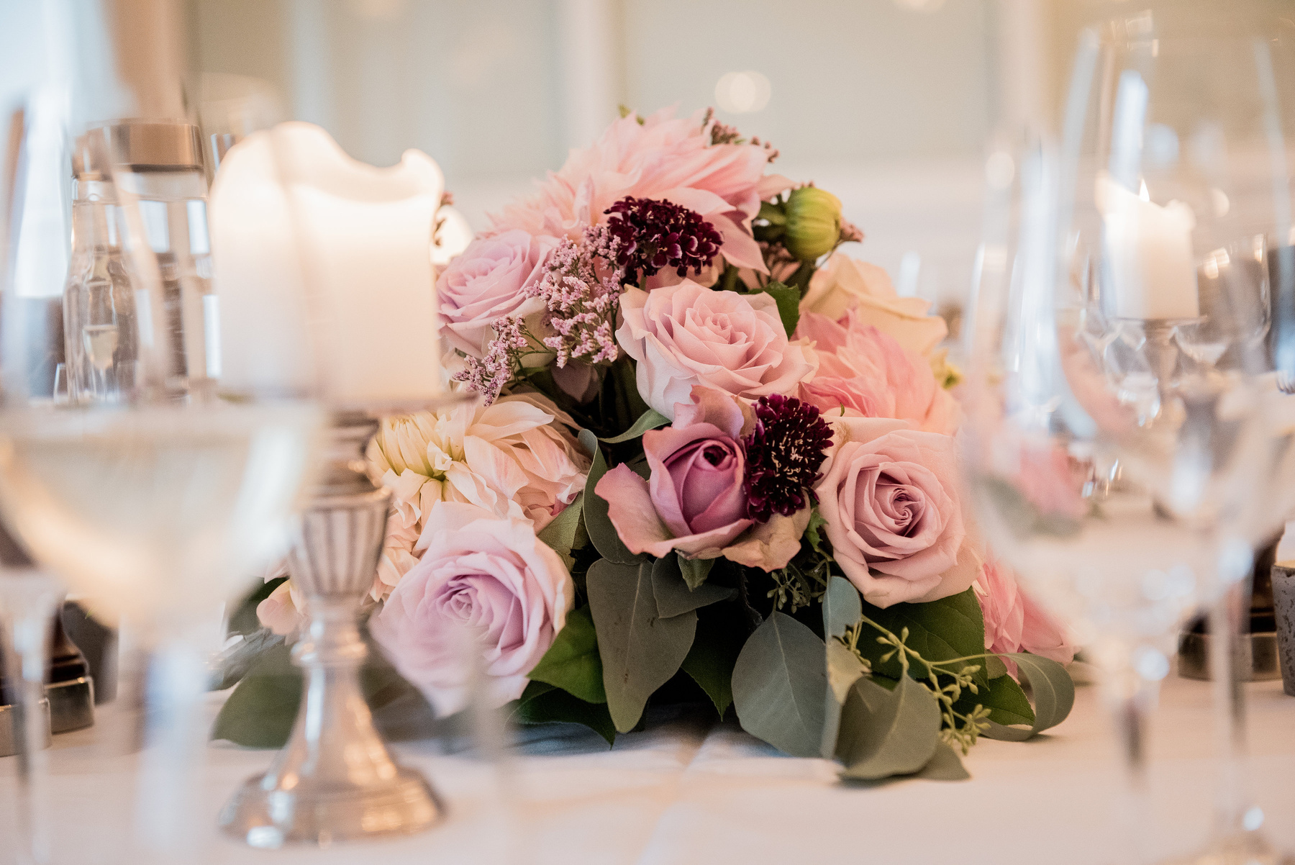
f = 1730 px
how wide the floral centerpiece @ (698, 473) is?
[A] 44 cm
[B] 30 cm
B
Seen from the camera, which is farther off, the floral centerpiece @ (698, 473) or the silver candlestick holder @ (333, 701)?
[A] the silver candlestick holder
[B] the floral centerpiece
B
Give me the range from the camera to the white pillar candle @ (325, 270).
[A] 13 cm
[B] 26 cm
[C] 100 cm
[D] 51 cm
D
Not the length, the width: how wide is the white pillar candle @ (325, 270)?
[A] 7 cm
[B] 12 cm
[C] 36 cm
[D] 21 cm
A
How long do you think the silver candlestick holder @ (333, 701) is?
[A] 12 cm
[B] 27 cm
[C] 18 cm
A
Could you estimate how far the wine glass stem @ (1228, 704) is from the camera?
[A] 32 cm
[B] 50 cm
B
